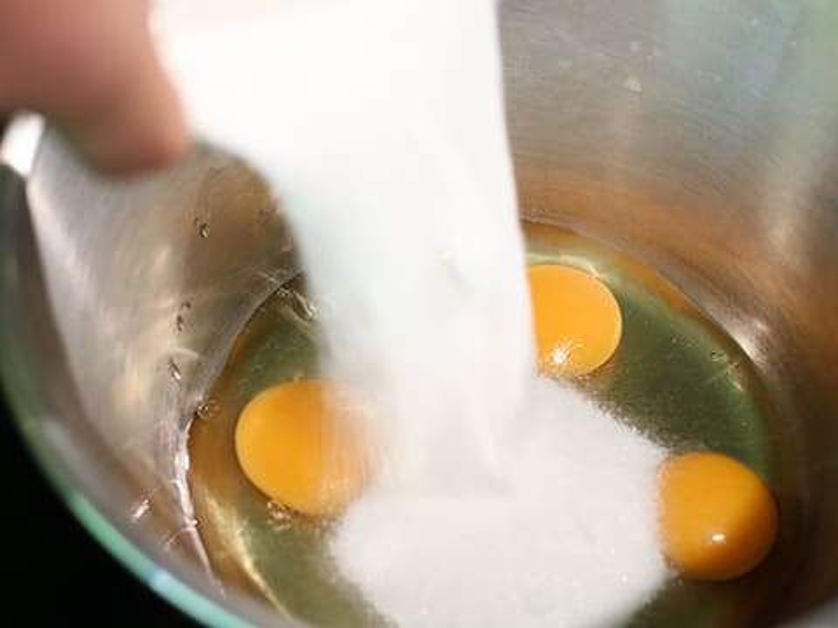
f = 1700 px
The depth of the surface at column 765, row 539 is 0.469 m.
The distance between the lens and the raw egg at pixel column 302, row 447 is 0.470 m.
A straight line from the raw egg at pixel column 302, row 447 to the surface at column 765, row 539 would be 0.130 m long.
